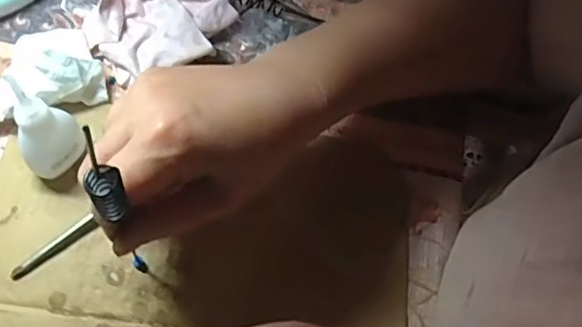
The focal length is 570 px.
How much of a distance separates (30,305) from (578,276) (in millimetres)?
269

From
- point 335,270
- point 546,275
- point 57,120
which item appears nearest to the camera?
point 546,275

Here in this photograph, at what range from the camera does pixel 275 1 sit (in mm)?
395

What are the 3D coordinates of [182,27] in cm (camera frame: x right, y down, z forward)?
(-6.9, -8.6, 35.6)

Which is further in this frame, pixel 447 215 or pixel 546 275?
pixel 447 215

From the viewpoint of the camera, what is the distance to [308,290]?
0.33m

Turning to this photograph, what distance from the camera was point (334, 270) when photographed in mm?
338

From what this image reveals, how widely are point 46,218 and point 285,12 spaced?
0.679 ft

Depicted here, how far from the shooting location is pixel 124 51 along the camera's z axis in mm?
353

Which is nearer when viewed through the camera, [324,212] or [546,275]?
[546,275]

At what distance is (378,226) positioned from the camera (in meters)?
0.35

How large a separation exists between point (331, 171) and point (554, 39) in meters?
0.15

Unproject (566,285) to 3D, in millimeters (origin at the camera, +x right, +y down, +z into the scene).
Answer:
(117, 51, 253)

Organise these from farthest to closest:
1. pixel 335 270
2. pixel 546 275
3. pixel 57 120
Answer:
pixel 335 270 > pixel 57 120 > pixel 546 275

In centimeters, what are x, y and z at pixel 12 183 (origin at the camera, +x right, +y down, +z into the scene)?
(-16.4, 1.1, 33.0)

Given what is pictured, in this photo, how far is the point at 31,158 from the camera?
309mm

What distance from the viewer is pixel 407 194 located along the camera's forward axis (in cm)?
35.9

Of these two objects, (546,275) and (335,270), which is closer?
(546,275)

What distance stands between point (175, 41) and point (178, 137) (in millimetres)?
141

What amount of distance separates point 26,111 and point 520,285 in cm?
24.8

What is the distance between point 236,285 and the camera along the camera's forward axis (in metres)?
0.33

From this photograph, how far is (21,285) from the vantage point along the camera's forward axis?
1.013 feet

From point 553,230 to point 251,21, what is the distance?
8.95 inches
